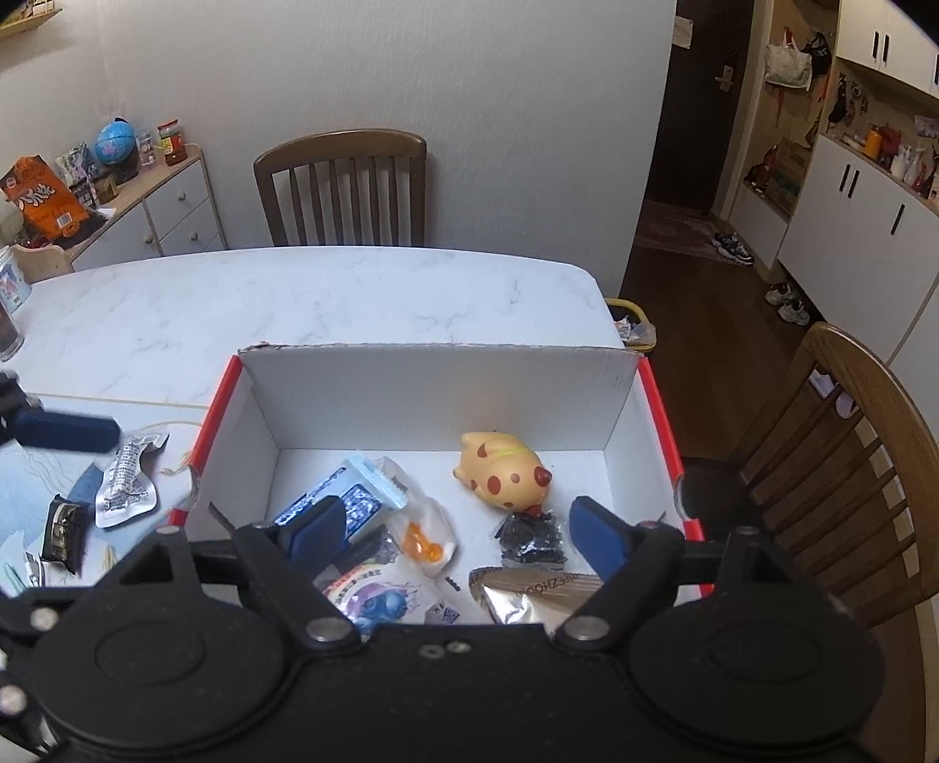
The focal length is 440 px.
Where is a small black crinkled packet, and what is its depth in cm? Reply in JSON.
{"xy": [531, 537], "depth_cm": 26.7}
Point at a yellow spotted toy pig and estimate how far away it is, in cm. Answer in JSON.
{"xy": [504, 472], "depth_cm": 26.9}
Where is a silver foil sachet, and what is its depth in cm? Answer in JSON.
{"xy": [126, 479], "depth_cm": 29.7}
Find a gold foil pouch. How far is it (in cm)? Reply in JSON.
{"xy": [528, 593], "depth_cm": 22.7}
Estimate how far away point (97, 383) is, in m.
0.393
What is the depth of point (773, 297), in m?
1.804
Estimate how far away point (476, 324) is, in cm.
45.5
